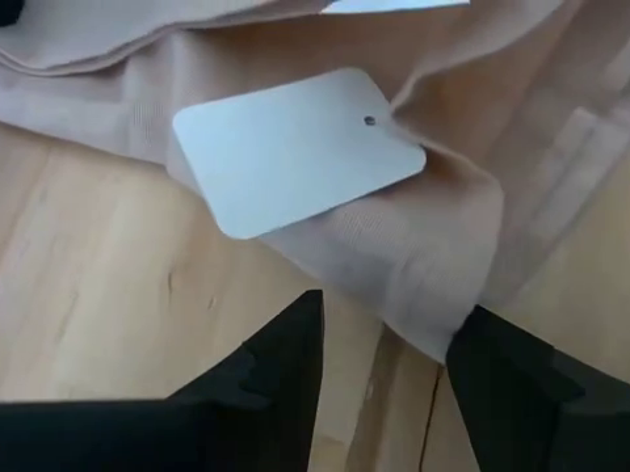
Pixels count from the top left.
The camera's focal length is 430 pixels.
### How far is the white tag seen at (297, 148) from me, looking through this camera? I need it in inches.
4.0

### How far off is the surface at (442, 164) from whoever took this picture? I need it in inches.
4.2

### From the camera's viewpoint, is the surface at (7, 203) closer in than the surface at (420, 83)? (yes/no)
No

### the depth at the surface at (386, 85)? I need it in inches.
4.8

